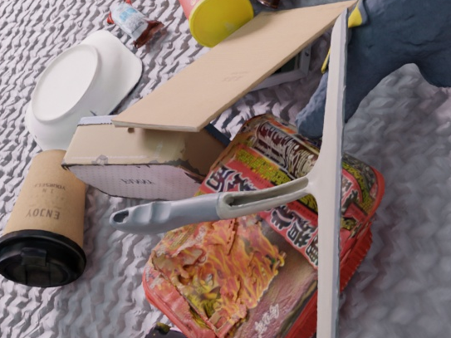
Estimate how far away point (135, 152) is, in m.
0.715
